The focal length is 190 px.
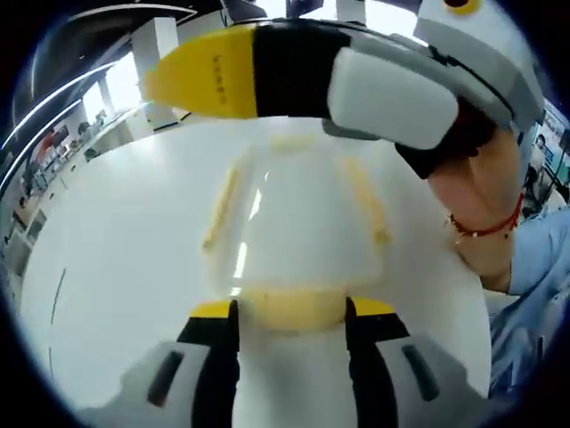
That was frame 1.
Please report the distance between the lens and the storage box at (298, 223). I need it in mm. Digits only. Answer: 169
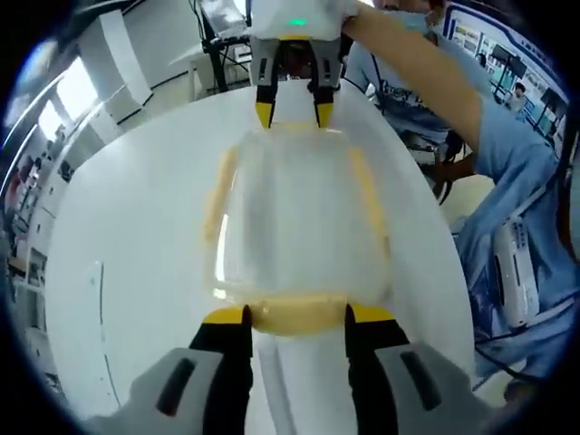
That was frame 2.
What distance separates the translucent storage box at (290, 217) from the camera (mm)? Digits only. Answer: 215
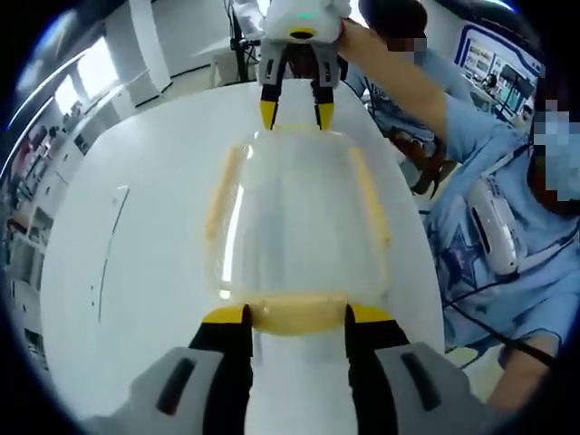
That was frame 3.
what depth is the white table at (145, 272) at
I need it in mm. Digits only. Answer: 219
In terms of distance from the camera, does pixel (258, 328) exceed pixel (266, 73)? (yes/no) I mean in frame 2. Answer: no
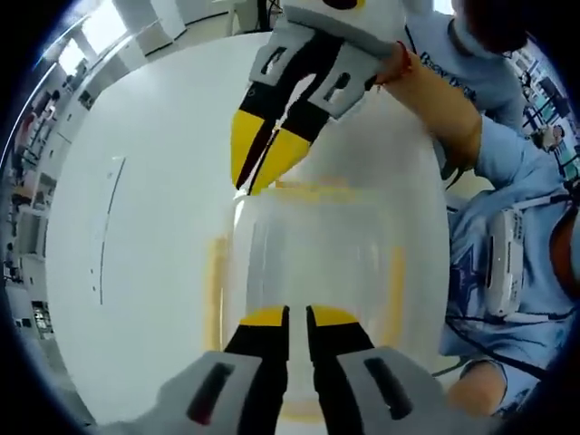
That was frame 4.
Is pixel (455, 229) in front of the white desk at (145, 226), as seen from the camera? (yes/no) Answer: no
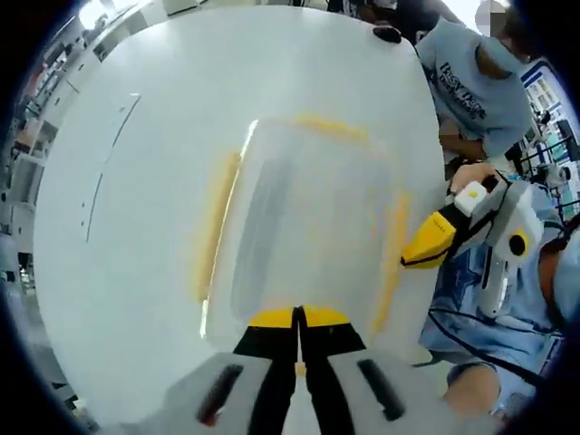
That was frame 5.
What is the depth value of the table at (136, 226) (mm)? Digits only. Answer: 194
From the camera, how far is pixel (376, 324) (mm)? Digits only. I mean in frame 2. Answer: 77
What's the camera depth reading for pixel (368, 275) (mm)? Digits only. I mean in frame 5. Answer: 206
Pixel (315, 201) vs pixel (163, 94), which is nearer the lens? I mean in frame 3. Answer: pixel (315, 201)
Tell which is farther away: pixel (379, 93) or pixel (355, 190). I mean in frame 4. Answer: pixel (379, 93)
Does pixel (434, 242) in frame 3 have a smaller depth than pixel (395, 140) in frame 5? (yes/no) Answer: no
